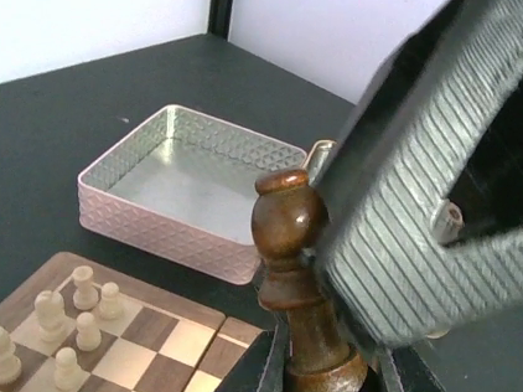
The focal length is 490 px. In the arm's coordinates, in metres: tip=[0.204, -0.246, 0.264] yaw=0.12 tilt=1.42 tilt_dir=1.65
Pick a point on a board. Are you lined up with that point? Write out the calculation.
Board: pixel (143, 386)
Spot straight below the gripper: (333, 358)
Error right in the image ~ -0.077 m
Error up in the image ~ 0.126 m (measured parallel to the ground, though from here the point appears below the landing spot)
Image right, in the arm's axes = (cos(yaw), sin(yaw)) = (cos(0.12), sin(0.12)) = (0.993, 0.120)
Image up, in the arm's axes = (-sin(yaw), cos(yaw)) = (-0.120, 0.993)
Move = error right * image right + error up * image up = -0.077 * (0.993, 0.120) + 0.126 * (-0.120, 0.993) = (-0.092, 0.116) m
Target = tip + move = (0.204, -0.246) + (-0.092, 0.116) = (0.112, -0.130) m
Distance to move = sqrt((-0.092)**2 + 0.116**2) = 0.148 m
Lined up (within 0.02 m)? 0.148 >= 0.02, so no
